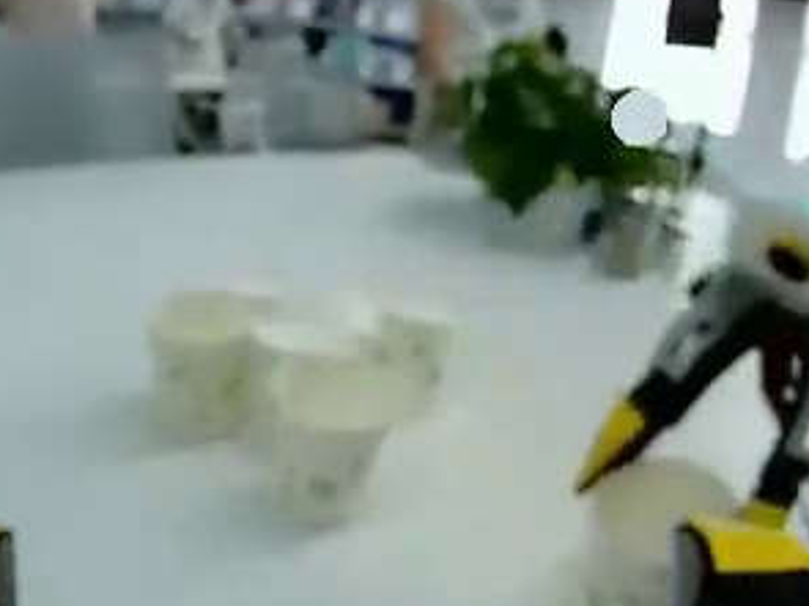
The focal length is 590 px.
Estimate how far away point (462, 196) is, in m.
1.113
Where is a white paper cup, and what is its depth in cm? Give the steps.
Position in the image: (201, 324)
Endpoints: (201, 292), (201, 440)
Size in the image = 440 - 292 = 148 px
Physical size ≈ 10.0 cm
Depth = focal length * physical size / size in the image = 590 * 10.0 / 148 = 39.9 cm
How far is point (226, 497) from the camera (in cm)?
33.3
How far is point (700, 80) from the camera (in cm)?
436.0
